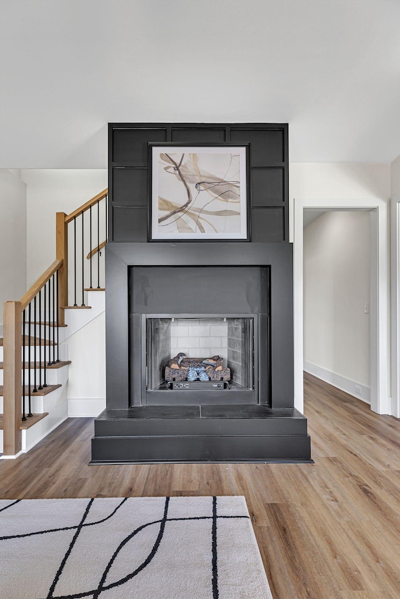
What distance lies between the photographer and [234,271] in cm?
309

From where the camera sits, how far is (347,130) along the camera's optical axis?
316 centimetres

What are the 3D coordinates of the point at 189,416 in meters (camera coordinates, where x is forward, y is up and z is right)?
(2.81, -0.86, -0.08)

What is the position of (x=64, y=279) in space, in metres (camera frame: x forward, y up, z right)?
(4.05, 0.21, -1.44)

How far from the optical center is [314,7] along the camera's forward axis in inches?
73.0

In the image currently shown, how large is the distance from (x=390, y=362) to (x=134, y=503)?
116 inches

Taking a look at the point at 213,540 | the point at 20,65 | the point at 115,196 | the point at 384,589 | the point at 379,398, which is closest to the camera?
the point at 384,589

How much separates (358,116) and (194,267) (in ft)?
5.66

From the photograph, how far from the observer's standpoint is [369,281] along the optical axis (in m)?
4.39

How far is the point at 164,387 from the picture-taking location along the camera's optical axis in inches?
126

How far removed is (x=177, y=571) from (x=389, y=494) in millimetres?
1368

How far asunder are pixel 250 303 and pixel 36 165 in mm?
2594

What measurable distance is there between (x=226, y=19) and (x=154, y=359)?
2.37 metres

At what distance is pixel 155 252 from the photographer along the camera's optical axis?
3.00 meters

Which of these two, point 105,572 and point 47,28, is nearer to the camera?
point 105,572

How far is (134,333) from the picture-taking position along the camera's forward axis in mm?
3074

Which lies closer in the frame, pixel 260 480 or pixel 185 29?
pixel 185 29

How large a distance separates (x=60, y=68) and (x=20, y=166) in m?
1.82

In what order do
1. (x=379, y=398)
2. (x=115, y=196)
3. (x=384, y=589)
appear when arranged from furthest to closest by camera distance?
(x=379, y=398) → (x=115, y=196) → (x=384, y=589)

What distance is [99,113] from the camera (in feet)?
9.43

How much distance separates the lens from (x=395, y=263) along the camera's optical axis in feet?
12.4

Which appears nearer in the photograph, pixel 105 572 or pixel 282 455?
pixel 105 572

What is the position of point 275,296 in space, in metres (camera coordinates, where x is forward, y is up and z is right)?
(3.04, 0.02, 0.61)
